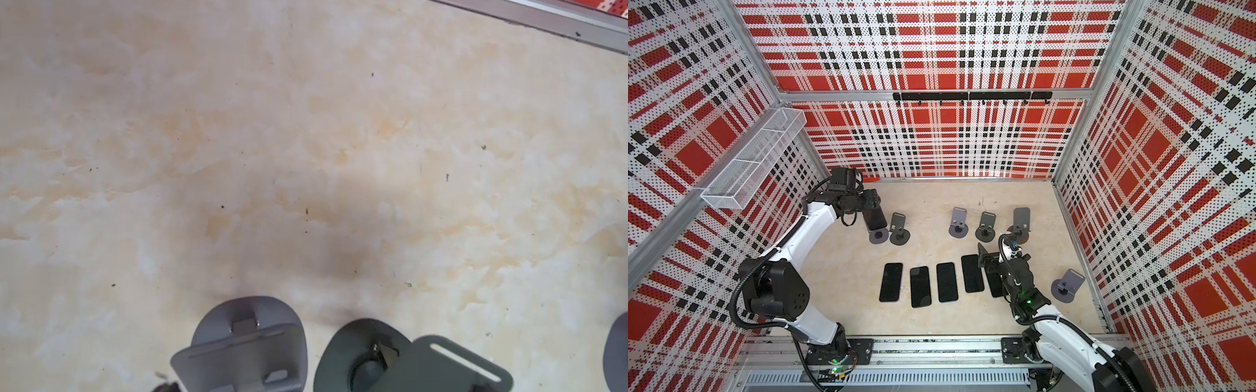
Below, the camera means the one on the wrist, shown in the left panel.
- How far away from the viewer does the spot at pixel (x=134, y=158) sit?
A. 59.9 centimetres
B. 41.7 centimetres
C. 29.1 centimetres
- C. 29.1 centimetres
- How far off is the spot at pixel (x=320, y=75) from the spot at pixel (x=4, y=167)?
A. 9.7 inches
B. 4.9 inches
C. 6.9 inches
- A. 9.7 inches
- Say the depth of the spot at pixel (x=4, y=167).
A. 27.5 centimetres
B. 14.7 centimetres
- A. 27.5 centimetres
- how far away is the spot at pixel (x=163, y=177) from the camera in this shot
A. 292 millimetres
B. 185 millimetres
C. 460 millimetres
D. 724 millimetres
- A. 292 millimetres
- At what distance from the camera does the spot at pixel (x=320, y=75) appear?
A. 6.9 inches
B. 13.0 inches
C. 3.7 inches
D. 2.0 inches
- B. 13.0 inches
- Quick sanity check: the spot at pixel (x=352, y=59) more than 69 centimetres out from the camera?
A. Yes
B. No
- B. No
